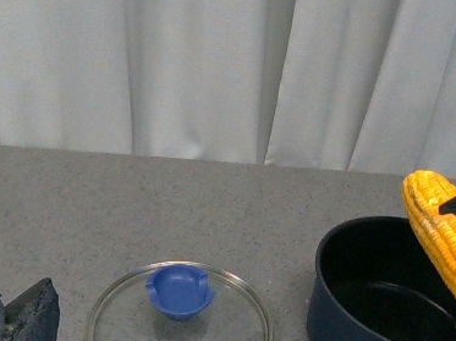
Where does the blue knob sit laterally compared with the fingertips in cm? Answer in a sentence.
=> To line the gripper up with the blue knob, it needs to move 3.9 cm to the left.
